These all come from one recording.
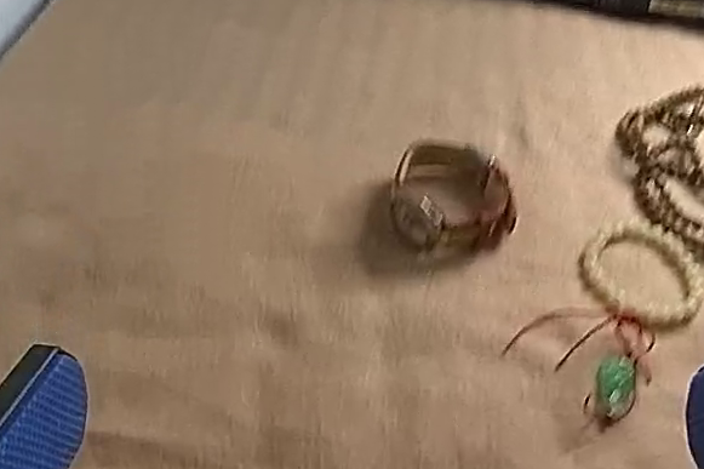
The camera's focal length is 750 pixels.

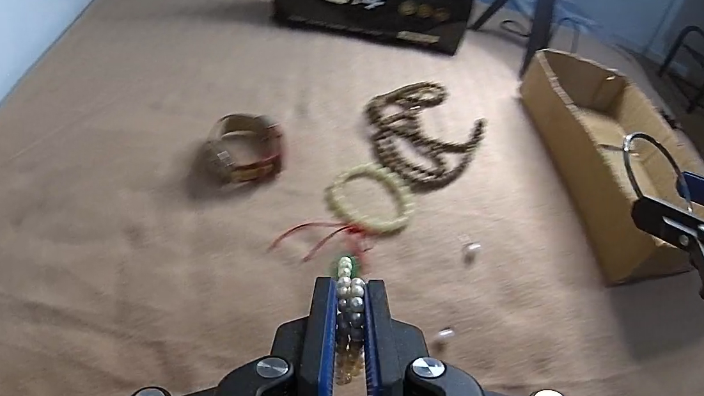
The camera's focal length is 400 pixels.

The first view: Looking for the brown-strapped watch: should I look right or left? right
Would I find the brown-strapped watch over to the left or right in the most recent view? left
